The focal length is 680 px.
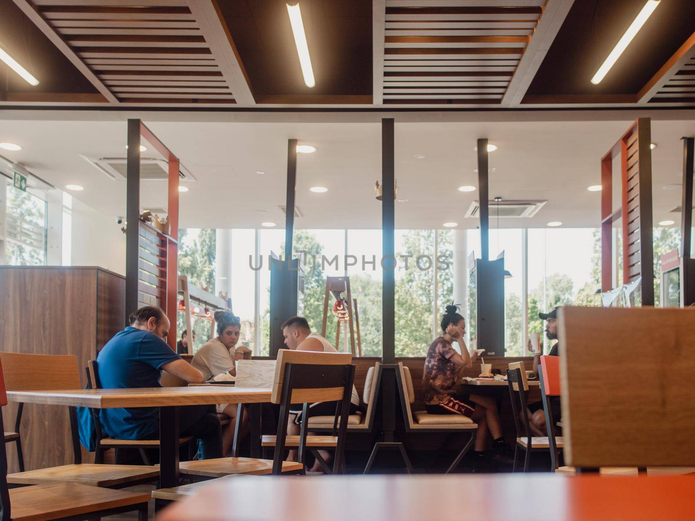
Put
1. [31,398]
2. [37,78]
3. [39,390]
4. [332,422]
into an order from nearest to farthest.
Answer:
[31,398] → [39,390] → [332,422] → [37,78]

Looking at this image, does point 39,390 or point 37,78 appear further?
point 37,78

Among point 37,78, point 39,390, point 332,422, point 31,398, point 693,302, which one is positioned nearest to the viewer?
point 31,398

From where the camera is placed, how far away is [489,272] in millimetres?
7191

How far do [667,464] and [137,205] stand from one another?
19.3 feet

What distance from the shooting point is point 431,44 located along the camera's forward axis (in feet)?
16.1

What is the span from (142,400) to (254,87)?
4752mm

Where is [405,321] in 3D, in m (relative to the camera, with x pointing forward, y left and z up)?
(14.09, -1.22, -1.28)

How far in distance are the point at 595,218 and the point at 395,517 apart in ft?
36.0

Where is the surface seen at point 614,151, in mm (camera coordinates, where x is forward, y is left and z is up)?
(7207, -2848, 1161)

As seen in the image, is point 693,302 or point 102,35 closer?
point 102,35

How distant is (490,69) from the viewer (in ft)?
17.6

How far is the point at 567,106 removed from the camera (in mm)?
6207

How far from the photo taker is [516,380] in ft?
13.5

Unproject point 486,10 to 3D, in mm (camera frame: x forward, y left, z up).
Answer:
(4527, -933, 1675)

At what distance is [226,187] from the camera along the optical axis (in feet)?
29.3

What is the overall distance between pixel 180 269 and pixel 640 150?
1075 centimetres

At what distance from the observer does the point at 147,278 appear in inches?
257

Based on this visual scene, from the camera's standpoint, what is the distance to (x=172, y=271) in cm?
739

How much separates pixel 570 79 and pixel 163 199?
5.91m

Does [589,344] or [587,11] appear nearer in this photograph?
[589,344]

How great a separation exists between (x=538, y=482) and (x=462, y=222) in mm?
10843

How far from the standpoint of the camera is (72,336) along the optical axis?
5.25 metres
